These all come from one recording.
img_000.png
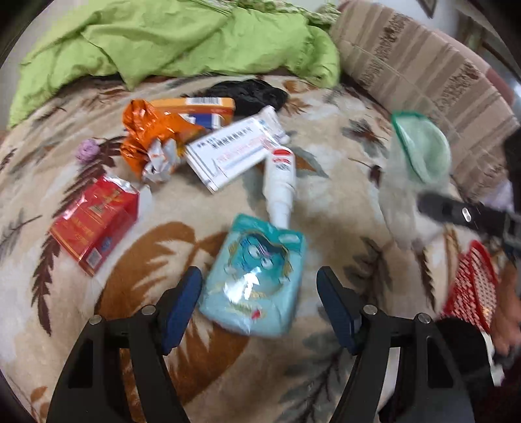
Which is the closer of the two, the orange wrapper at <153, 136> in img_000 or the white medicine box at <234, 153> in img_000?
the orange wrapper
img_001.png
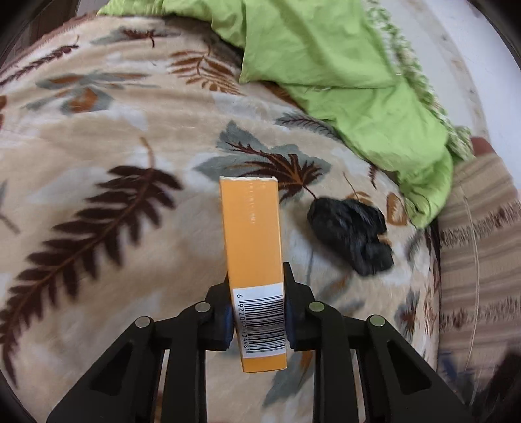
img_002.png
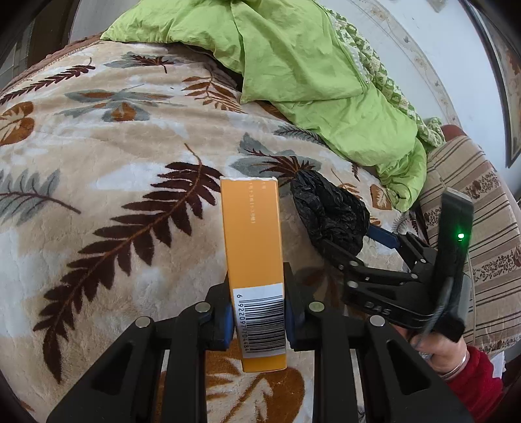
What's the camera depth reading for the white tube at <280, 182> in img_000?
17.4 centimeters
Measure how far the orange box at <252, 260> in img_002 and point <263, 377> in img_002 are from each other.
11.0 centimeters
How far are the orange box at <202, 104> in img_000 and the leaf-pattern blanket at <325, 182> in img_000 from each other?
16.9 centimeters
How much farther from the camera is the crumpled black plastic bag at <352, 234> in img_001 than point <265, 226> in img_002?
8.2 centimeters
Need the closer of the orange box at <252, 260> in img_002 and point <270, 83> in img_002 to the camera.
the orange box at <252, 260> in img_002
